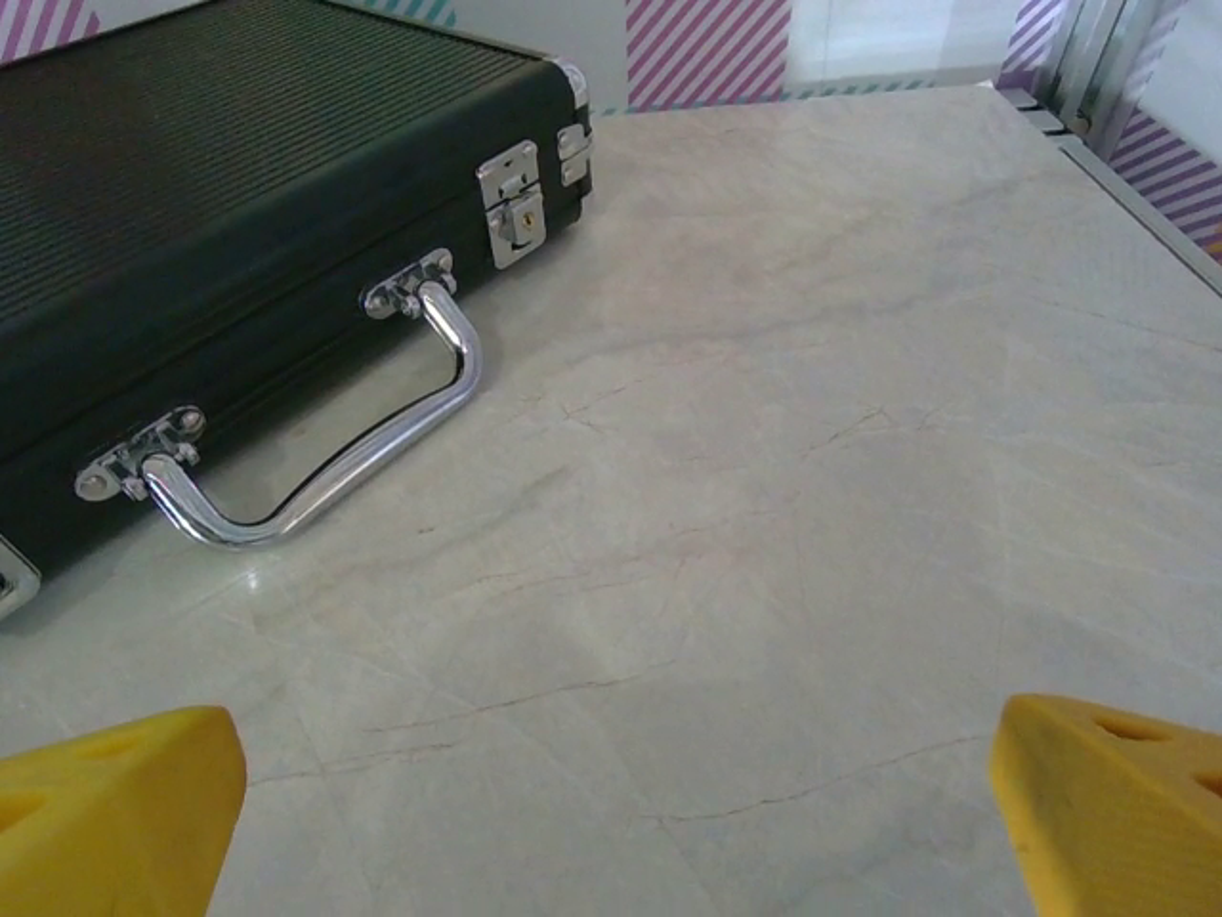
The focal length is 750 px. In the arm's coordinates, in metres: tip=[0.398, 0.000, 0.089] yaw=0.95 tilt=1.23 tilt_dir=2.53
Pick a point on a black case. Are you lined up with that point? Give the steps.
Black case: at (222, 167)
Going straight down, the gripper lands at: (628, 910)
Offset right in the image ≈ -0.120 m
Offset up in the image ≈ 0.187 m
Image right, in the arm's axes = (cos(yaw), sin(yaw)) = (cos(0.95), sin(0.95)) = (0.582, 0.813)
Image up, in the arm's axes = (-sin(yaw), cos(yaw)) = (-0.813, 0.582)
Move = offset right · image right + offset up · image up = -0.120 · (0.582, 0.813) + 0.187 · (-0.813, 0.582) = (-0.222, 0.011) m
New position = tip + move = (0.398, 0.000) + (-0.222, 0.011) = (0.176, 0.011) m
Distance to move = √((-0.222)² + 0.011²) = 0.222 m
Lined up (within 0.02 m)? 0.222 ≥ 0.02, so no
